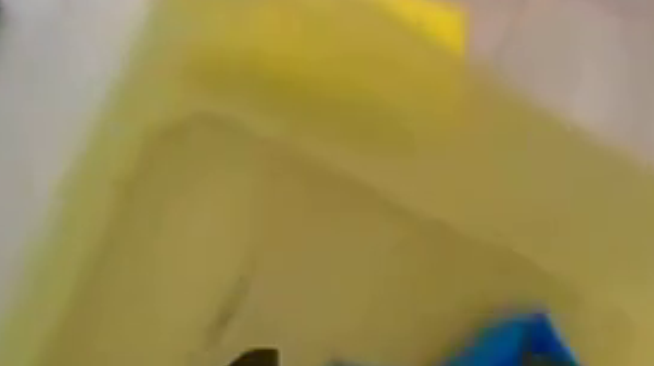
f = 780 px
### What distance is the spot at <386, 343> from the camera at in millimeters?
195

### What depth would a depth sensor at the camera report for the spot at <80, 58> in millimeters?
179

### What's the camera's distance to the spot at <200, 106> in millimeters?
187

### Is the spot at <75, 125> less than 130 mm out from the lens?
no

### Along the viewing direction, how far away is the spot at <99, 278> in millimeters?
174

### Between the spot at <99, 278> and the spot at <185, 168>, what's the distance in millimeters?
33

